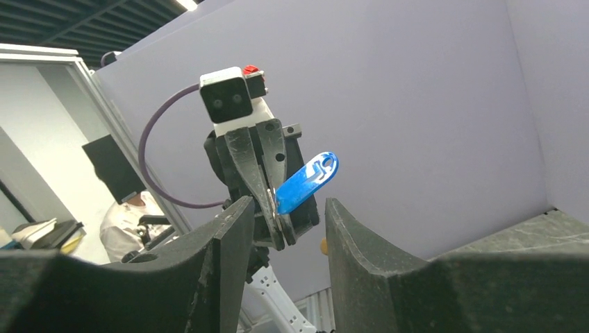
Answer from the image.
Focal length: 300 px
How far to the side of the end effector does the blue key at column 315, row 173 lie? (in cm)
right 1.5 cm
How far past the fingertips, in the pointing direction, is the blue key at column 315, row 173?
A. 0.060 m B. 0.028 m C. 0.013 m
B.
